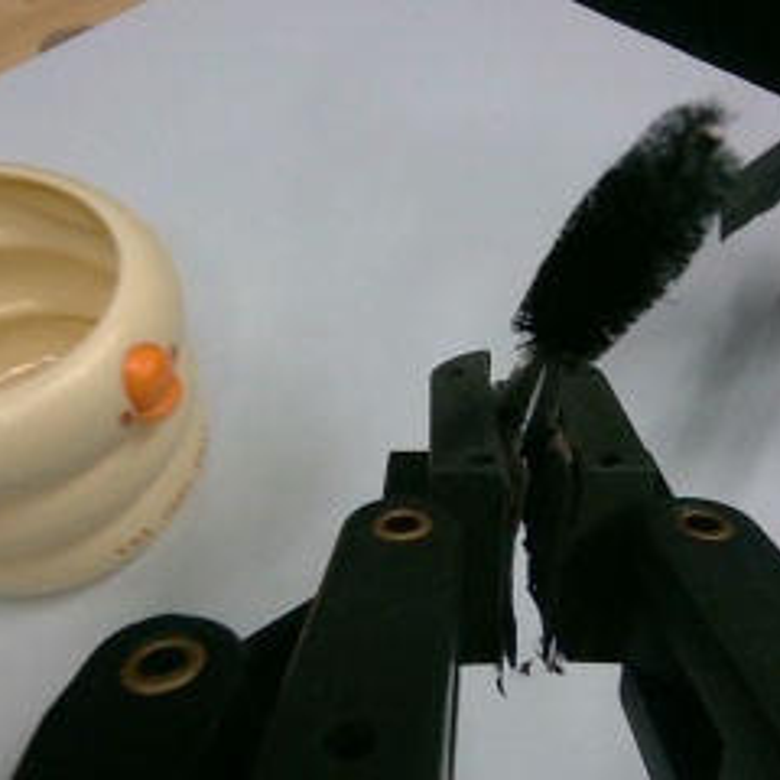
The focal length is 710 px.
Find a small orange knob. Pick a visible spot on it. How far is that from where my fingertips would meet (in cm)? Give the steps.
Where the fingertips would meet: at (505, 437), depth ~ 11.4 cm
Small orange knob: at (151, 372), depth ~ 17.5 cm
Forward = object depth - fingertip depth = 17.5 - 11.4 = 6.1 cm
Right of the fingertips ~ -8.3 cm
Down from the fingertips ~ -1.2 cm
Distance = sqrt(forward**2 + right**2 + down**2) = sqrt(6.1**2 + (-8.3)**2 + (-1.2)**2) = 10.4 cm
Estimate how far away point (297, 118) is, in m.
0.379
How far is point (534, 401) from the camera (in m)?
0.093
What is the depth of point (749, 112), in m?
0.460
